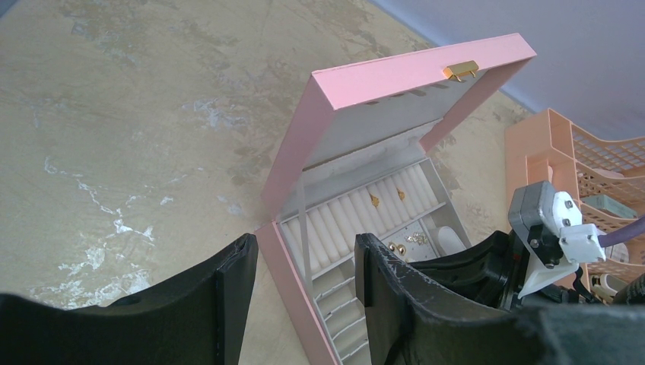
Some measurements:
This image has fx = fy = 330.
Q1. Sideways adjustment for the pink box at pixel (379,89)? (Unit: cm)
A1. About 3.9 cm right, I think.

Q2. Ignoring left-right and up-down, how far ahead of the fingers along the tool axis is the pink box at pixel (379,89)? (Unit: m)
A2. Around 0.089 m forward.

